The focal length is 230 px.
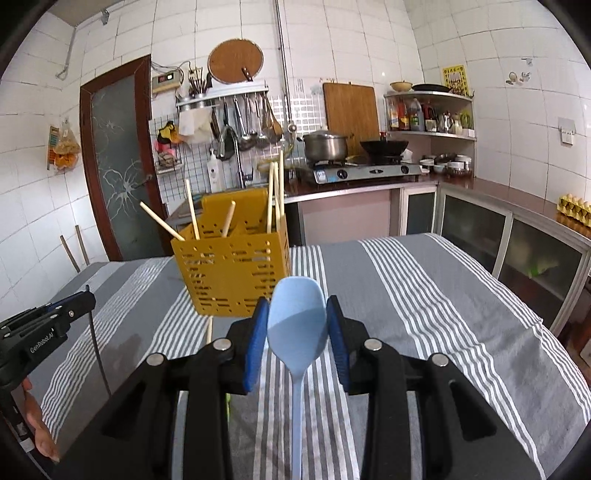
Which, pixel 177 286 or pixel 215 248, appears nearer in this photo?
pixel 215 248

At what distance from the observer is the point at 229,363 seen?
6.7cm

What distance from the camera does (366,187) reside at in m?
1.065

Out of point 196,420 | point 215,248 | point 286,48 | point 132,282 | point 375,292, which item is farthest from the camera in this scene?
point 286,48

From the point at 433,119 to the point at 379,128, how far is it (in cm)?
46.4

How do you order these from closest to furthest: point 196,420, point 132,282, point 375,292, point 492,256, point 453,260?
point 196,420 → point 375,292 → point 453,260 → point 132,282 → point 492,256

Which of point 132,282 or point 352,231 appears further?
point 352,231

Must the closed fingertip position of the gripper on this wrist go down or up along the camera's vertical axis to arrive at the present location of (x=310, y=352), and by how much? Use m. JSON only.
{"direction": "down", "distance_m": 0.019}

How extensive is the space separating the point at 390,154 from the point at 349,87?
655 millimetres

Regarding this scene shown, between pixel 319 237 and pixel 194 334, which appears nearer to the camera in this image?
pixel 194 334

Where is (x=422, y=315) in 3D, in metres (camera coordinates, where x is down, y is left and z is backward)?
(0.099, -0.170, -0.262)

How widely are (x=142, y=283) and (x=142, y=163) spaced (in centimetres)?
125.7

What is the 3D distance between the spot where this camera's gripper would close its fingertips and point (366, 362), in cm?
6.6

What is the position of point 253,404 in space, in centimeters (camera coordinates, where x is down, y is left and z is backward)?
(16.4, 4.4, -18.4)

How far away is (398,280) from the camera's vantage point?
0.345m

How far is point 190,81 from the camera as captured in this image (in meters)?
1.067

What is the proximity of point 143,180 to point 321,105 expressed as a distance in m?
1.355

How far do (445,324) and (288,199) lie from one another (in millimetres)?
838

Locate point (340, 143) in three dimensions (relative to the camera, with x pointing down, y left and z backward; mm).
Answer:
(-539, -240, -1134)

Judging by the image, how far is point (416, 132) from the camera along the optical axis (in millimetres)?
1397

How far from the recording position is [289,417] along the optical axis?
17.0cm

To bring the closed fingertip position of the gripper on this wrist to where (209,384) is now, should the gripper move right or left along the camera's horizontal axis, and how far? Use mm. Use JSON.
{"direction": "left", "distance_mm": 26}

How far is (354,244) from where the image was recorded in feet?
1.582

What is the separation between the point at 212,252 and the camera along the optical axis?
0.275 meters

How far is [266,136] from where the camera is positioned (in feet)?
4.314

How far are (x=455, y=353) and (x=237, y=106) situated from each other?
1496 mm

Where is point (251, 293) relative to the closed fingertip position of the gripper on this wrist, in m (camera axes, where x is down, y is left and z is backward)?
(0.033, 0.062, -0.170)
